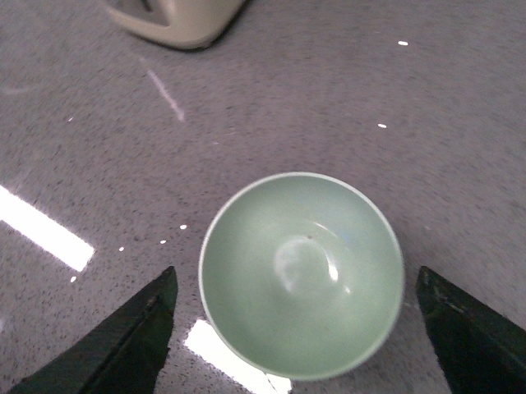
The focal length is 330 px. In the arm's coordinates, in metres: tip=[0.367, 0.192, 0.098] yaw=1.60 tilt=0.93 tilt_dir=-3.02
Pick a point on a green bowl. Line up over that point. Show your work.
Green bowl: at (302, 264)
Spot straight below the gripper: (297, 311)
Offset right in the image ≈ 0.005 m
Offset up in the image ≈ 0.034 m
Image right, in the arm's axes = (cos(yaw), sin(yaw)) = (cos(1.60), sin(1.60)) = (-0.029, 1.000)
Image up, in the arm's axes = (-sin(yaw), cos(yaw)) = (-1.000, -0.029)
Move = offset right * image right + offset up * image up = 0.005 * (-0.029, 1.000) + 0.034 * (-1.000, -0.029) = (-0.034, 0.004) m
Target = tip + move = (0.367, 0.192) + (-0.034, 0.004) = (0.333, 0.196) m
Distance to move = sqrt((-0.034)^2 + 0.004^2) = 0.034 m
Lined up to begin with (within 0.02 m)? 0.034 >= 0.02, so no
